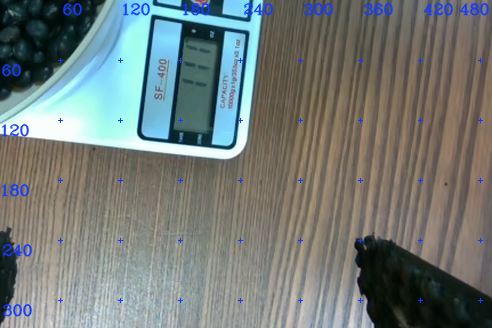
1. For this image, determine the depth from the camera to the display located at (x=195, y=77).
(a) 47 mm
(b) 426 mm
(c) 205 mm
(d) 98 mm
c
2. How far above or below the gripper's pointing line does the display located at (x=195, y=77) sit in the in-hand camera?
5 mm up.
